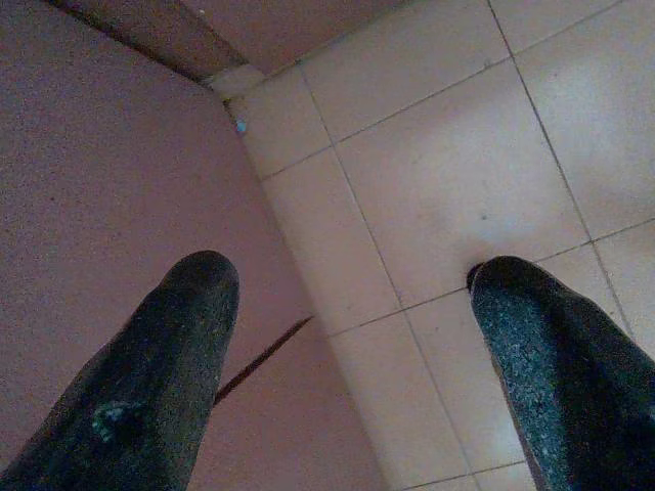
Between pixel (x=218, y=371) and pixel (x=485, y=95), which is at greater depth?
Pixel (x=485, y=95).
Can you tell how far pixel (x=415, y=94) is from the camera?
Approximately 64.8 centimeters.
Range to pixel (x=308, y=162)?
Approximately 71.4 centimeters.
